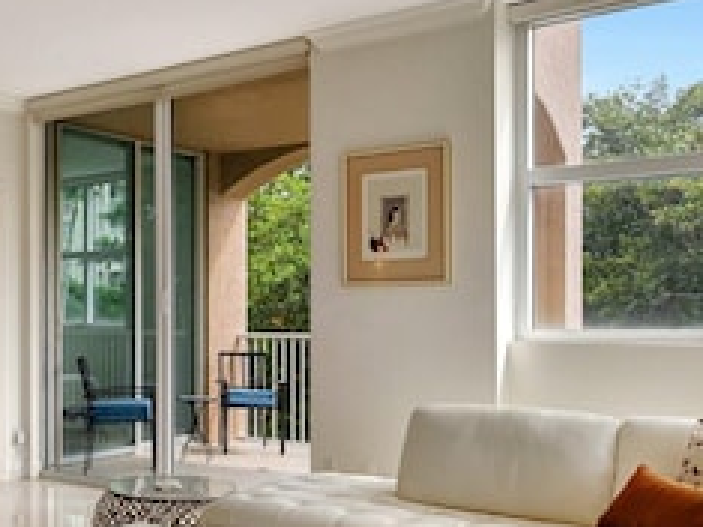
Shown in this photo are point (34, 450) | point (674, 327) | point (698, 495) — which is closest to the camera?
point (698, 495)

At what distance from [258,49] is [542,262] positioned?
6.50 feet

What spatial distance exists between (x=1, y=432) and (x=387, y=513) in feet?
12.0

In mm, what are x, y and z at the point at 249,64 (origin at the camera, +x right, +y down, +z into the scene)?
(-623, -1155, 5500)

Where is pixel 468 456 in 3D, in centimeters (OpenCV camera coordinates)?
(42, 75, 366)

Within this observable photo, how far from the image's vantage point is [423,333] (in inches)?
192

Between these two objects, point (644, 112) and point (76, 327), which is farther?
point (76, 327)

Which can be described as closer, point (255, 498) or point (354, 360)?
point (255, 498)

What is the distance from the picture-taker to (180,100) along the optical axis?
6.04m

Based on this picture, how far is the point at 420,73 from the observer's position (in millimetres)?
4970

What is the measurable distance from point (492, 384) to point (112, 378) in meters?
2.86

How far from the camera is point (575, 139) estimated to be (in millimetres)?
4900

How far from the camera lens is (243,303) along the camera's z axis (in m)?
7.99

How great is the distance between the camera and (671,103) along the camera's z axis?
467 cm

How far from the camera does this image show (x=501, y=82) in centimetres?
486

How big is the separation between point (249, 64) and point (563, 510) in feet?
10.5

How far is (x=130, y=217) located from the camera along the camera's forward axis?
634 cm

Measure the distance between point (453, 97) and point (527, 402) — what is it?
155cm

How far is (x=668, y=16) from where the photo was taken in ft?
15.5

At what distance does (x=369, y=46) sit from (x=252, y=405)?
9.29 feet

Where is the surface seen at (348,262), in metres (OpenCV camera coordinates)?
(-0.04, 0.00, 5.11)

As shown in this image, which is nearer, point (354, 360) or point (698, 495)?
point (698, 495)

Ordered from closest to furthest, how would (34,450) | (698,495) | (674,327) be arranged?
(698,495) < (674,327) < (34,450)
